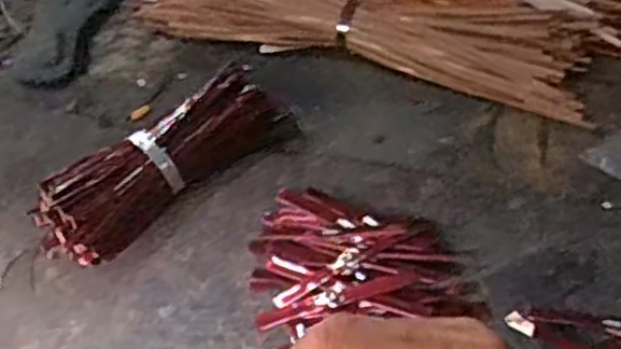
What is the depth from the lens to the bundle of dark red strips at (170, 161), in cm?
80.4
